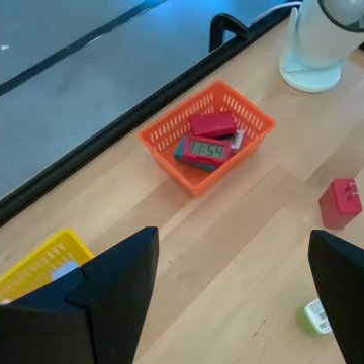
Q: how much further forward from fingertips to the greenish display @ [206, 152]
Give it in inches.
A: 13.2
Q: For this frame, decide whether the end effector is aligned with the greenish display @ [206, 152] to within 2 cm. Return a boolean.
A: False
